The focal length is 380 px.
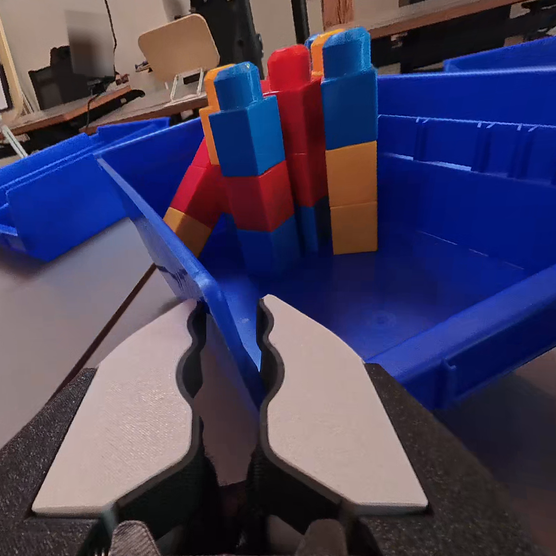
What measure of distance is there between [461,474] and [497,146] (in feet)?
0.734

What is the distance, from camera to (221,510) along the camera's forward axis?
174 millimetres

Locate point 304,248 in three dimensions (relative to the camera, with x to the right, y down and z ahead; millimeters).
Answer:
(18, -20, 309)

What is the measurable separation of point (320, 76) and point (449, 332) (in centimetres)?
19.2

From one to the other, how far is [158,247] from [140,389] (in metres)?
0.113

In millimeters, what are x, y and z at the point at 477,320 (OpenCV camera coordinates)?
(68, 17, 141)

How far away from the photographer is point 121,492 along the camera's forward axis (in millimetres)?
58

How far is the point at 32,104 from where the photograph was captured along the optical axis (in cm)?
461.5

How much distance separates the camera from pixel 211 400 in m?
0.244

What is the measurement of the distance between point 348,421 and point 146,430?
42 millimetres

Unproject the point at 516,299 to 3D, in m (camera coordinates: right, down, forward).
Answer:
(0.083, 0.010, 0.147)

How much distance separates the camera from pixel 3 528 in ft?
0.165

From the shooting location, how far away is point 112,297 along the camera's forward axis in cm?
38.1

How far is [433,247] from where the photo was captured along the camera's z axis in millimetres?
286

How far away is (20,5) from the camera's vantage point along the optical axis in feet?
14.614

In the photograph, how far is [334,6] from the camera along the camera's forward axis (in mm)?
2499
